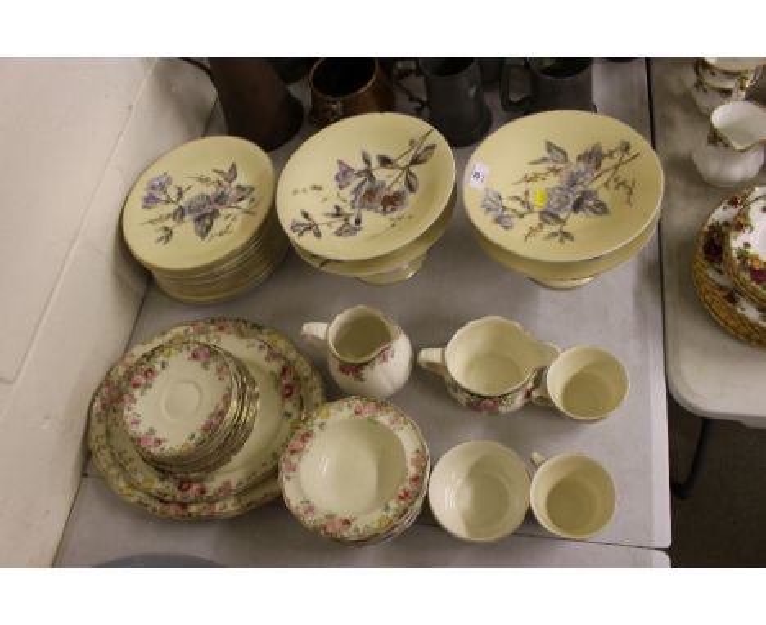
What distance is the cream jug located at column 490, row 364 from the camera at?
A) 0.59m B) 0.42m C) 1.21m D) 0.85m
C)
How much distance separates the camera from the floral border plate located at column 192, row 498?
A) 1.15m B) 2.24m
A)
What's the camera's distance to the surface at column 359, row 126?
A) 2.16m B) 1.32m C) 0.81m D) 3.54m
B)
